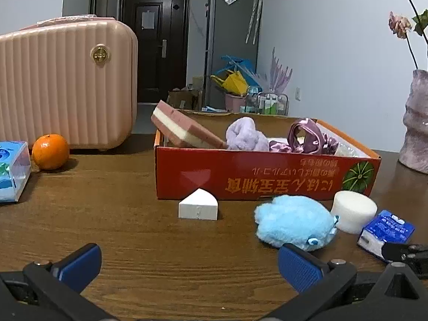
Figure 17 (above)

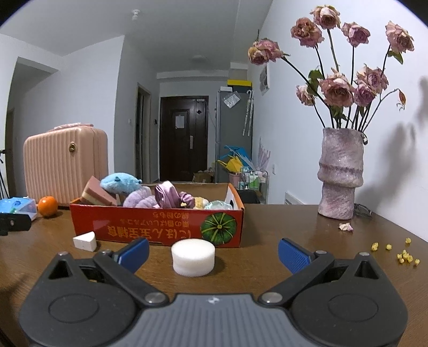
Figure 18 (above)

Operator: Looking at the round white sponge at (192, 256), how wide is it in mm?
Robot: 59 millimetres
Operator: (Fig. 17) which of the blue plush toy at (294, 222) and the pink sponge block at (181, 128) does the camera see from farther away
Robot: the pink sponge block
